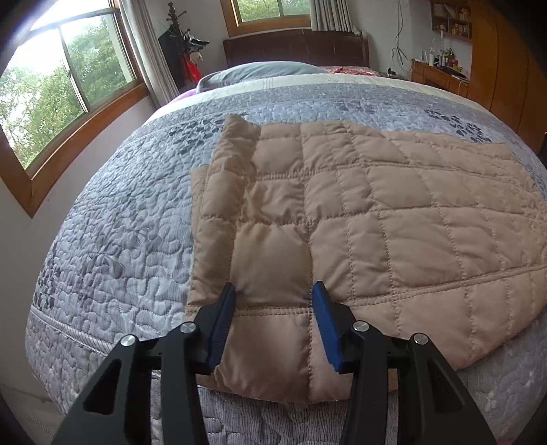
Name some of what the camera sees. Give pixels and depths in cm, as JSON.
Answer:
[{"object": "tan quilted jacket", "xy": [369, 212], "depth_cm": 13.9}, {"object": "grey-blue quilted bedspread", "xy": [130, 219], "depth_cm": 25.0}, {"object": "pillow", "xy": [260, 70], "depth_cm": 81.8}, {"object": "folded sleeve", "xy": [232, 164], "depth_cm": 17.4}]

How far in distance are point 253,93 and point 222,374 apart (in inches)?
23.81

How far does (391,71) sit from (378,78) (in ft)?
7.691

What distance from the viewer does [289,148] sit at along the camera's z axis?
0.193 m

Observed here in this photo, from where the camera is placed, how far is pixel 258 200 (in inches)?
6.20

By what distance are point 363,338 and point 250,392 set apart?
0.074 metres

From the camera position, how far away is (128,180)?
324 mm

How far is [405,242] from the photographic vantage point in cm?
12.1

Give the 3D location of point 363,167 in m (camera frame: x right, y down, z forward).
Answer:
(0.079, -0.057, 0.166)

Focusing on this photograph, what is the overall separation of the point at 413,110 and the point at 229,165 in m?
0.452

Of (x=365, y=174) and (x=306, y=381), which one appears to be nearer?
(x=306, y=381)

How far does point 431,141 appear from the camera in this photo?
19.0cm

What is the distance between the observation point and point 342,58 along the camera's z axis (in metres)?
1.847

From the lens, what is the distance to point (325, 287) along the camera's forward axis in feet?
0.388

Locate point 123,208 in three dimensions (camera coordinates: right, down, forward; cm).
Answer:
(-24.1, -3.8, 27.2)

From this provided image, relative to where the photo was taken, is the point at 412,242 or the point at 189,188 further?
the point at 189,188

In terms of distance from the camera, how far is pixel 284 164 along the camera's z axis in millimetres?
180

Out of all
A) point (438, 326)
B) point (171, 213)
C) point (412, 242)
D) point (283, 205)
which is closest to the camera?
point (438, 326)
